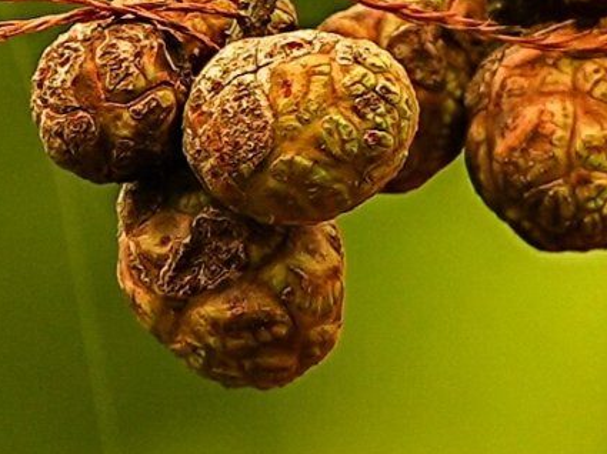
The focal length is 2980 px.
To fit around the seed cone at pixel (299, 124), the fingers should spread 2.4 cm.
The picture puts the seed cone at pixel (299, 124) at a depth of 30.2 cm.
